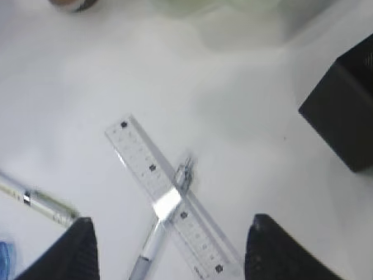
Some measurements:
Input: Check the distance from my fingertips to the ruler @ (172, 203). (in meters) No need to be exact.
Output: 0.22 meters.
